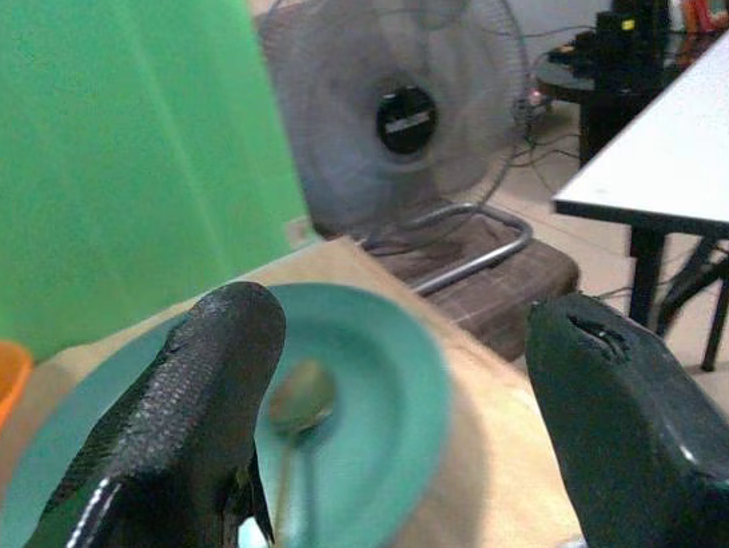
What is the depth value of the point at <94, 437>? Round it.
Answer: 6 centimeters.
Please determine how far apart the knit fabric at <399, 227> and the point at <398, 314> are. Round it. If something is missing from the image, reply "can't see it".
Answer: can't see it
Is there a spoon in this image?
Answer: Yep.
